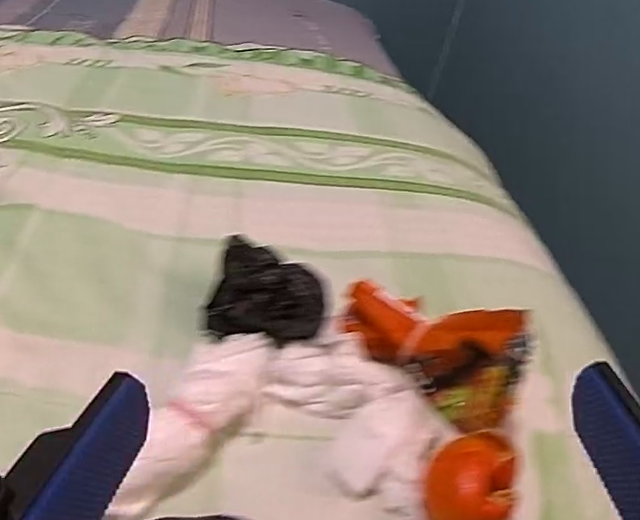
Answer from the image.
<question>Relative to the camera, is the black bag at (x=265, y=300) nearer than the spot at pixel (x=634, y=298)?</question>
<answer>Yes</answer>
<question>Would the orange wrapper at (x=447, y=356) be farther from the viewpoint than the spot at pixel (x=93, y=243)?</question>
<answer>No</answer>
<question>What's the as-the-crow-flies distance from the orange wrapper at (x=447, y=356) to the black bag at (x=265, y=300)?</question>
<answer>About 11.2 cm apart.</answer>
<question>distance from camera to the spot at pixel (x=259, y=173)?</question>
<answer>49.3 cm from the camera.</answer>
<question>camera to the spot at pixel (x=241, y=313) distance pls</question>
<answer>32.2 cm or so.</answer>
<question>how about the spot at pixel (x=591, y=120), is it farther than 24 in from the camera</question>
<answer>Yes</answer>
